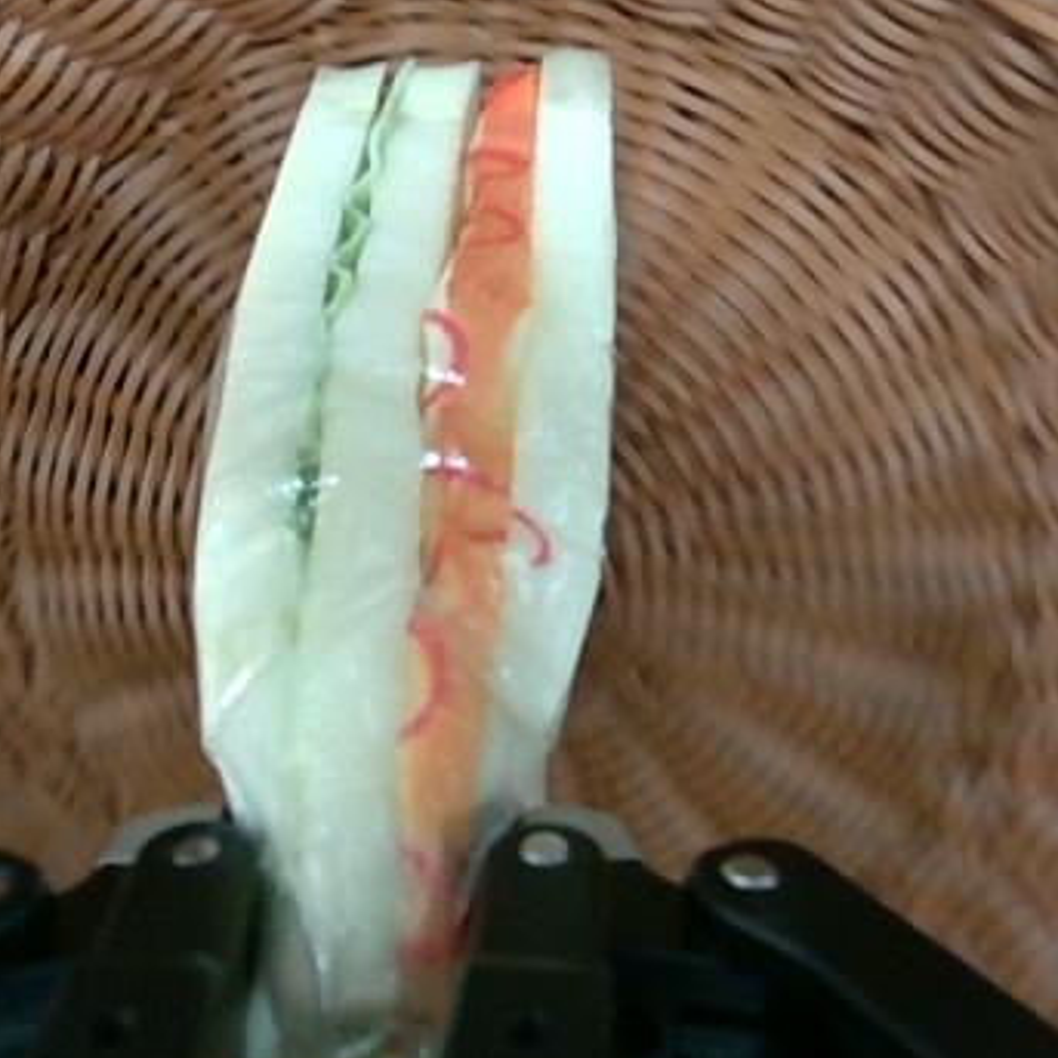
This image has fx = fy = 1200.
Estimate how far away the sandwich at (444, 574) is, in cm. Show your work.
Actual span ≈ 4.8 cm
Opposite edges: (197, 555), (597, 586)
Span in the image = √((597 - 197)² + (586 - 555)²) = 401 px
Depth = focal length × actual span / span in the image = 1200 × 4.8 / 401 = 14.4 cm
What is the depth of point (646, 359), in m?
0.239
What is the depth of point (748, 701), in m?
0.248
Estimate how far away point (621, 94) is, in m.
0.232
